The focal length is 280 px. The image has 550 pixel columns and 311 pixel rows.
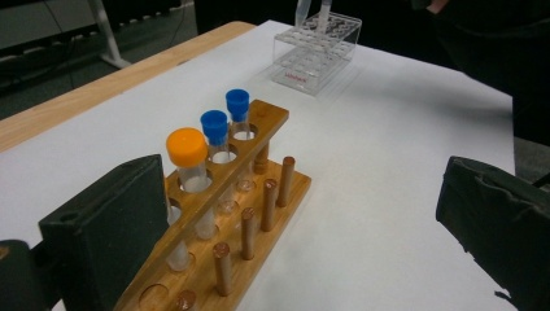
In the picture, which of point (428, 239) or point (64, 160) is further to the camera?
point (64, 160)

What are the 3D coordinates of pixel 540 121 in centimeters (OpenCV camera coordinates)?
(108.9, -14.3, 114.8)

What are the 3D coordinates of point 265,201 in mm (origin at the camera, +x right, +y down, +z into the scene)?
(-7, 34, 211)

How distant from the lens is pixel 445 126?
0.392 metres

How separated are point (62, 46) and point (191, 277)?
2221 mm

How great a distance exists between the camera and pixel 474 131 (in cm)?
38.7

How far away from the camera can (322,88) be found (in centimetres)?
44.2

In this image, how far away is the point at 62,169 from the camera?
0.294 metres

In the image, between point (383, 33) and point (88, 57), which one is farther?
point (88, 57)

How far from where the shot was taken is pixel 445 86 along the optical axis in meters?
0.475

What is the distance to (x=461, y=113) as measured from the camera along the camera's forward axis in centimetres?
41.7

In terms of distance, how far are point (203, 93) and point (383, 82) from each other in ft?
0.968

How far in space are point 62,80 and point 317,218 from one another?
1795mm

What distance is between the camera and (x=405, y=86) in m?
0.468

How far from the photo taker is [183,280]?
20.5cm

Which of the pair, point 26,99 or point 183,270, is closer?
point 183,270

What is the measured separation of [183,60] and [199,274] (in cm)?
43.5
